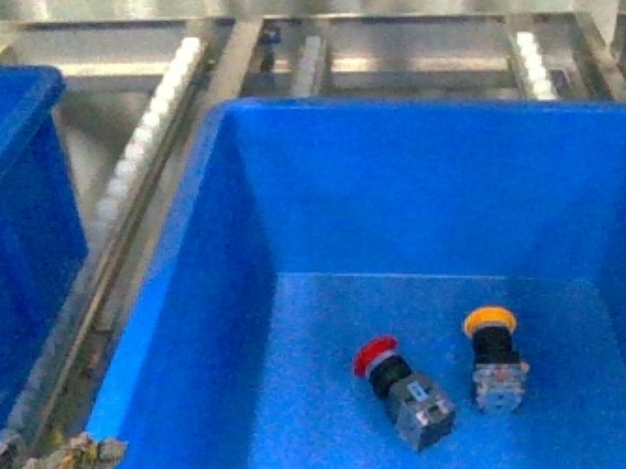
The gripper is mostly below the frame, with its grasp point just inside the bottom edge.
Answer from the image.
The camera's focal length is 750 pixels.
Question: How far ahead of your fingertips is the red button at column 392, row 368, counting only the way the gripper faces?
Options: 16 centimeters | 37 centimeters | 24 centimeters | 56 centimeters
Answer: 37 centimeters

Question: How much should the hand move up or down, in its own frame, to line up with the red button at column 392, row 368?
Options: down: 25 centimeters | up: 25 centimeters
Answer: down: 25 centimeters

